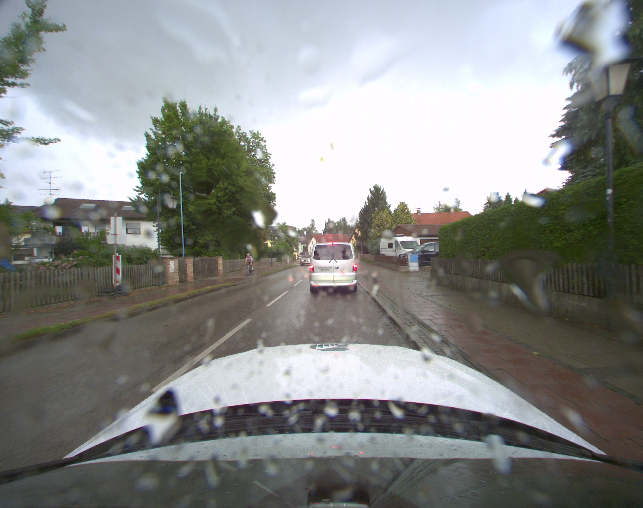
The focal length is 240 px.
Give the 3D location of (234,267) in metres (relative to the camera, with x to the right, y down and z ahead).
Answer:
(-7.87, 1.23, 20.70)

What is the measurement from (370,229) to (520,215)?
27.5 meters

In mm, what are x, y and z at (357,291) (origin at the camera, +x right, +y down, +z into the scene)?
(1134, 1413, 8756)

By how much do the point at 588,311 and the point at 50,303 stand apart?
1290 centimetres

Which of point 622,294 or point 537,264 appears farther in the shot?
point 537,264

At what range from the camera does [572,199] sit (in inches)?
177

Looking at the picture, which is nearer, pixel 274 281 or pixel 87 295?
pixel 87 295

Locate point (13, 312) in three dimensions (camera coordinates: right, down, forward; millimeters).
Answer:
(-7956, 1512, 6119)

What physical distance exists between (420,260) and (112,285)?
1751 centimetres

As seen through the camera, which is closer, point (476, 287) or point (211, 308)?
point (211, 308)

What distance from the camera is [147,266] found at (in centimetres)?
1076

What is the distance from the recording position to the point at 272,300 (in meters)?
8.14

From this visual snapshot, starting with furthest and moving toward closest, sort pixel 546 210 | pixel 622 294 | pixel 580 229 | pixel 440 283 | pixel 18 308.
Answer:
pixel 440 283
pixel 18 308
pixel 546 210
pixel 580 229
pixel 622 294

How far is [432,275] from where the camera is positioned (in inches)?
435

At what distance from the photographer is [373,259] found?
29.7 metres

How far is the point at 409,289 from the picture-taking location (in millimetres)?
8856

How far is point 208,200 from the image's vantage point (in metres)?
15.9

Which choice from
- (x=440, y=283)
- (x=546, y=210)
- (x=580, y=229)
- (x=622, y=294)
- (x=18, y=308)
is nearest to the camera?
(x=622, y=294)

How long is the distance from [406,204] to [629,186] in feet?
97.0

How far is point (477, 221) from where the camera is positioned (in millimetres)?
7582

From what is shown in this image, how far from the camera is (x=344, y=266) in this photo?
8.80 m

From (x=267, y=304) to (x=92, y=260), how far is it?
8.19 m

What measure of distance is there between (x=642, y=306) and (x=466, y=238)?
190 inches
